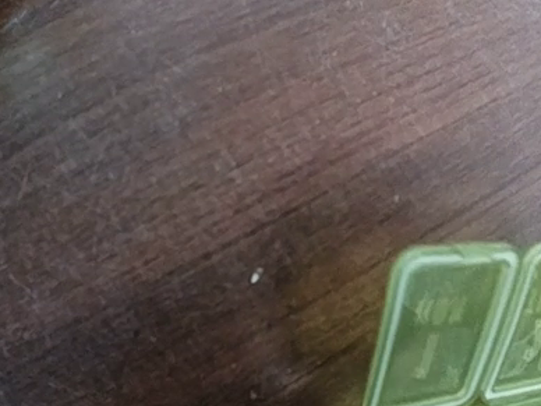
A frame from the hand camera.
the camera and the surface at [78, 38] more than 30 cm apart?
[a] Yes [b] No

b

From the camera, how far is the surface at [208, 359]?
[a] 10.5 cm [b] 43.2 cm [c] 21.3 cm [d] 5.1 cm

a

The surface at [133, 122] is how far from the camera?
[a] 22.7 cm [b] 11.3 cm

b

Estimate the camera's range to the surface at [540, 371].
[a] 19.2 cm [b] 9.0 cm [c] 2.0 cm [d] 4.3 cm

b

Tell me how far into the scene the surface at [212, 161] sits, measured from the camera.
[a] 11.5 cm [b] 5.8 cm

a

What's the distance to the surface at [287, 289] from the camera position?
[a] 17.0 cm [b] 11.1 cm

b

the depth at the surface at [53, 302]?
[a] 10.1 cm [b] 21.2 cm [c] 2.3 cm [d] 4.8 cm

a

